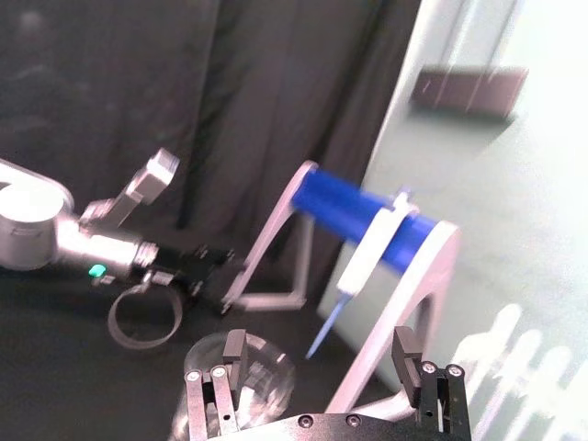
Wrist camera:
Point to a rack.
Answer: <406, 307>
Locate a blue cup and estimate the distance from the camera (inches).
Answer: no blue cup visible
